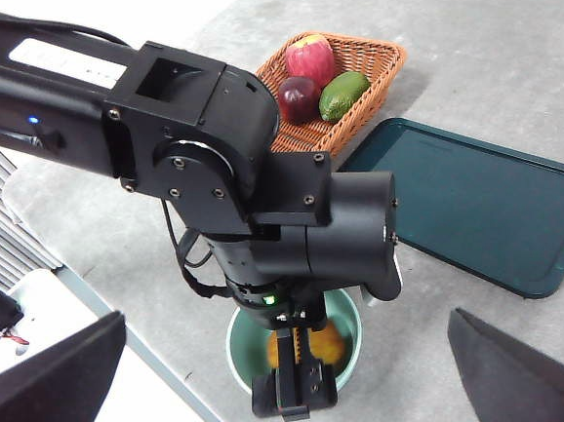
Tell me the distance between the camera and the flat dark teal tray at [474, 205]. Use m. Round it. approx. 0.47 m
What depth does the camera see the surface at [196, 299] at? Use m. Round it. approx. 0.50 m
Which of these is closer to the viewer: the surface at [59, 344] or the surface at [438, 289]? the surface at [59, 344]
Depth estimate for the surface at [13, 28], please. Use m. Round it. approx. 0.20 m
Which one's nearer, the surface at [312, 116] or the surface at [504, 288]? the surface at [504, 288]
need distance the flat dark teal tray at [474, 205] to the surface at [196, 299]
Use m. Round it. approx. 0.32 m
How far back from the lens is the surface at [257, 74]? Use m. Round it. approx. 0.63 m
